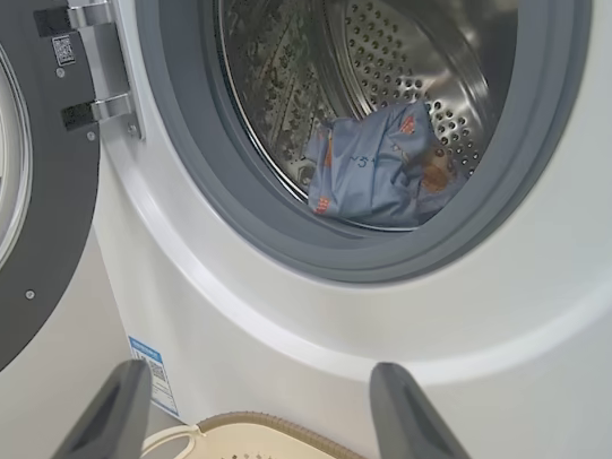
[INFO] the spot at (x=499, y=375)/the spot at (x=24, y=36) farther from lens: spot at (x=24, y=36)
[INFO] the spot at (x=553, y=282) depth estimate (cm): 31.8
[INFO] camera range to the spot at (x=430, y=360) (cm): 39.0
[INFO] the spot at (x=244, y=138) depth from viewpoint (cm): 51.1
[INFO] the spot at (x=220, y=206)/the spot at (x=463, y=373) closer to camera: spot at (x=463, y=373)
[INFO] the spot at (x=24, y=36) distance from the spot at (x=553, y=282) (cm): 41.1
